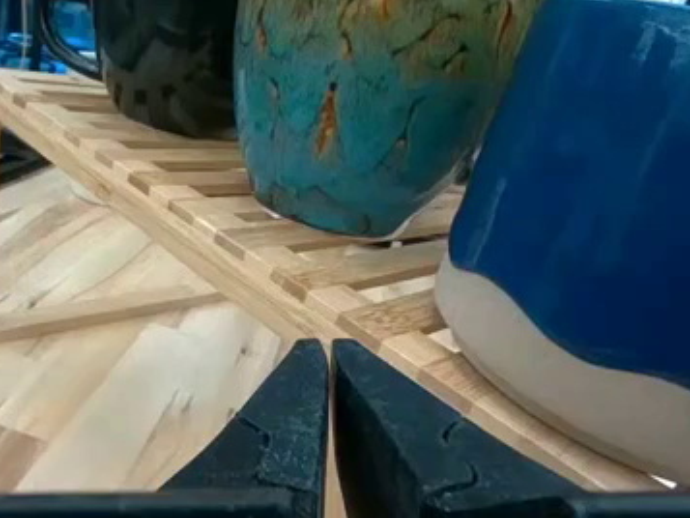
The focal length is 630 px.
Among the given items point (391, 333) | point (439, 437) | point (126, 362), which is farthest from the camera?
point (126, 362)

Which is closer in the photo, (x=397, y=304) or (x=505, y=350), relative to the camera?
(x=505, y=350)

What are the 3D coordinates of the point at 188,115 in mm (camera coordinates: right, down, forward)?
(-76, -70, 296)

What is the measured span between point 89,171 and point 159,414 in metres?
0.182

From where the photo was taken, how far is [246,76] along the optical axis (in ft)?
0.730

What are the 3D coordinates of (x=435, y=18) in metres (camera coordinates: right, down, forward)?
(0.027, -0.072, 0.191)

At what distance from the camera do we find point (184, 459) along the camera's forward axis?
13.43 inches

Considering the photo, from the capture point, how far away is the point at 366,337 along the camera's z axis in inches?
6.86

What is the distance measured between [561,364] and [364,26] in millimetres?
112

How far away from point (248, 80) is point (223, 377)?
0.259 m

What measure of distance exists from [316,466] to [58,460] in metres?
0.297

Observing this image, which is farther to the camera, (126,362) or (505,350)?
(126,362)

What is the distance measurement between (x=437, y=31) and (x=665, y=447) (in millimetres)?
127

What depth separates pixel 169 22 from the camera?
0.891ft

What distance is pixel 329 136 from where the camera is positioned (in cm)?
21.2

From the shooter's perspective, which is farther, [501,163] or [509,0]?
[509,0]

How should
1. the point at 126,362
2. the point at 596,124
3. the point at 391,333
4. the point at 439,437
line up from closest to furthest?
the point at 439,437
the point at 596,124
the point at 391,333
the point at 126,362

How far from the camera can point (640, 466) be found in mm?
156

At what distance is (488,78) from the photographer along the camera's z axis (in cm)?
20.7

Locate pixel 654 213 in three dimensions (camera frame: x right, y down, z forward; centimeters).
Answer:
(6.7, -1.0, 14.4)

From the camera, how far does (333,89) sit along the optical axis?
204mm

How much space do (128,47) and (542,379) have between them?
234 mm

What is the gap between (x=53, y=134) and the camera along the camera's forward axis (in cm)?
26.2
